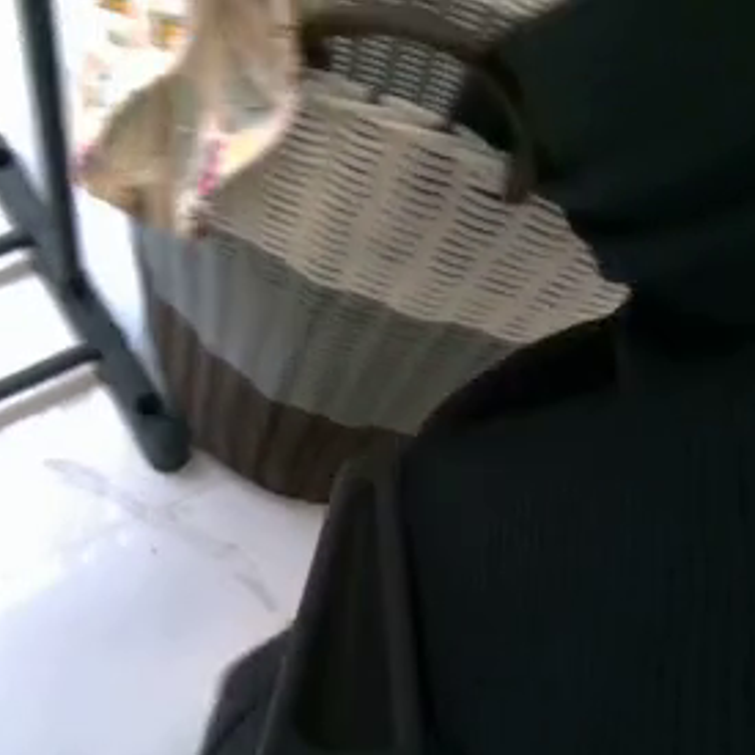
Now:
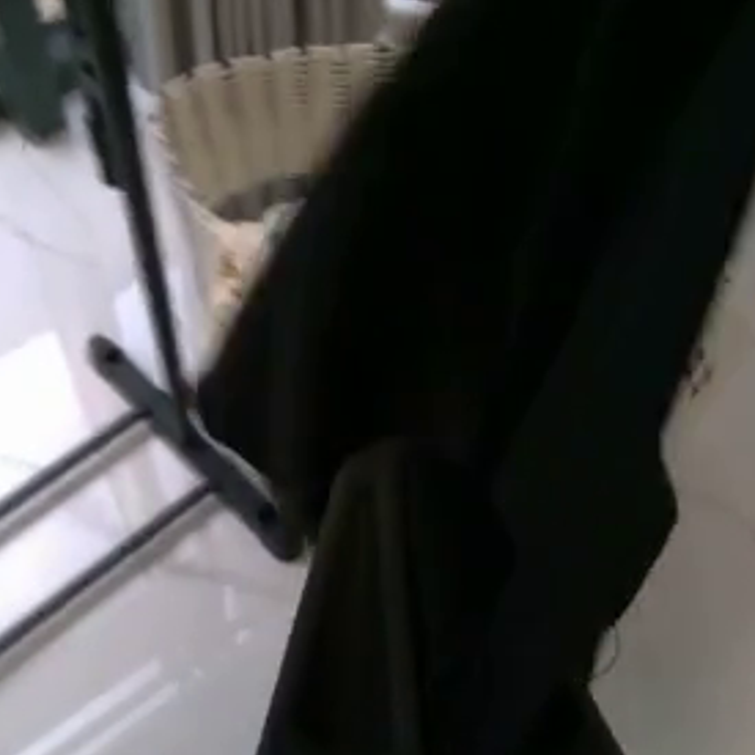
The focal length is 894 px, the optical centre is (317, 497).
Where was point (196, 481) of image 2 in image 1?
[71, 343]
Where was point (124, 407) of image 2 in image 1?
[3, 228]
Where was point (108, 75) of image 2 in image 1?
out of view
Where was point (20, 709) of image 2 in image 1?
out of view
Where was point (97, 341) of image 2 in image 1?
out of view
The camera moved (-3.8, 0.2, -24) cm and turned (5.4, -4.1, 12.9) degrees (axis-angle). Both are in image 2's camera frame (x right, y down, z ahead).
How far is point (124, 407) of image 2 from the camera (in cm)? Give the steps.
In image 1: (3, 228)
Lens distortion: small
Without the rotation = (3, 228) rotated by (-5.4, 4.1, -12.9) degrees = (38, 388)
Disparity in x = 38 - 124 = -86 px
Pixels from centre = 38 - 317 = -279 px
Depth = (focal length * move right - pixels from centre * move ahead) / disparity = (894 * (-3.8) - (-279) * (-24)) / (-86) = (-3397.2 - 6696) / (-86) = -10093.2 / (-86) = 117.4 cm
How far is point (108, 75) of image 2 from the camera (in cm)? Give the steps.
In image 1: out of view, so can't triangulate
Estimated depth ≈ 67.5 cm
